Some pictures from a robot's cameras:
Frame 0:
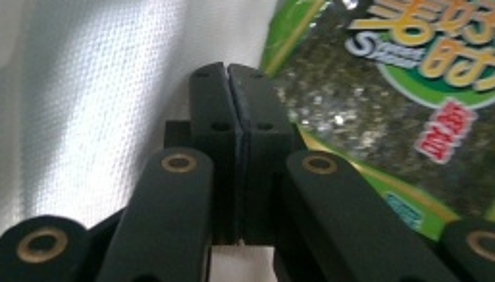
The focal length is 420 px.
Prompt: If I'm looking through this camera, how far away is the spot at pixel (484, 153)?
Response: 142 millimetres

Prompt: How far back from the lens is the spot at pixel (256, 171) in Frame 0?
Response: 88 millimetres

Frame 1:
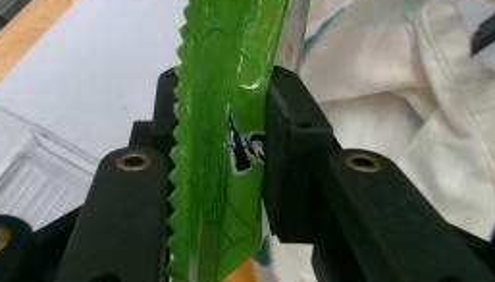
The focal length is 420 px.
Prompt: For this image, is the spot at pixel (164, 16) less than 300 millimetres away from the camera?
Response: nope

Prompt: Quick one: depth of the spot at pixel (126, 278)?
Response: 53 millimetres

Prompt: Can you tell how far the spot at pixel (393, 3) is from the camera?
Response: 386 millimetres

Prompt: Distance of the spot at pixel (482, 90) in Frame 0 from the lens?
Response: 143 millimetres

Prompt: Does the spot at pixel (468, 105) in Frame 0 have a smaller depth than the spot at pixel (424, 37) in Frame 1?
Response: yep

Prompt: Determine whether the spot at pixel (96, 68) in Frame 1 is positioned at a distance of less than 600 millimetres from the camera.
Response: yep

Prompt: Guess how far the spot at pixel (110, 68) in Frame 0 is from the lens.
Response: 105 millimetres

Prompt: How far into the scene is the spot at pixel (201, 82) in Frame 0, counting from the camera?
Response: 110 millimetres

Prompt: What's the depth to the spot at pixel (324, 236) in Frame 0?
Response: 65 millimetres

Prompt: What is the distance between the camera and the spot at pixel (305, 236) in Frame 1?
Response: 93 millimetres

